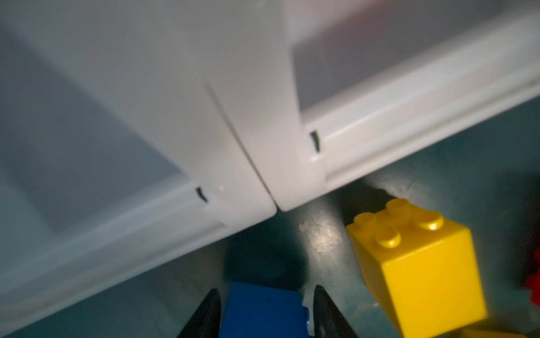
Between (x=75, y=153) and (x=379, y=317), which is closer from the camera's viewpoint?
(x=75, y=153)

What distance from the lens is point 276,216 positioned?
99 millimetres

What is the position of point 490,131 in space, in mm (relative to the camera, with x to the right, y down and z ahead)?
(105, -22, 89)

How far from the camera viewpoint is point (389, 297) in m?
0.074

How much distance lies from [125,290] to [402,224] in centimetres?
14.8

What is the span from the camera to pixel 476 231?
0.100m

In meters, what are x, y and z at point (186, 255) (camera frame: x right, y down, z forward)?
(-0.044, 0.038, 0.104)

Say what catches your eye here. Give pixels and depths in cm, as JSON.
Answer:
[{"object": "blue lego", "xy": [263, 313], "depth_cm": 9.1}, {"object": "yellow cube", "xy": [418, 272], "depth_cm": 7.1}]

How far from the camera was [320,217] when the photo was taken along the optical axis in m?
0.099

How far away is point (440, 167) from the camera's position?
9.3 centimetres

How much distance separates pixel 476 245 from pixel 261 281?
0.118m

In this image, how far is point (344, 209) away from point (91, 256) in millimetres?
103

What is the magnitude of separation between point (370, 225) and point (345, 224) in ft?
0.048

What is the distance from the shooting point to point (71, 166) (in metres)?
0.092

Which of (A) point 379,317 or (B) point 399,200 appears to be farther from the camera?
(A) point 379,317

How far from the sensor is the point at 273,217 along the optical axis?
99mm

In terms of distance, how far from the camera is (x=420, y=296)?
0.241ft
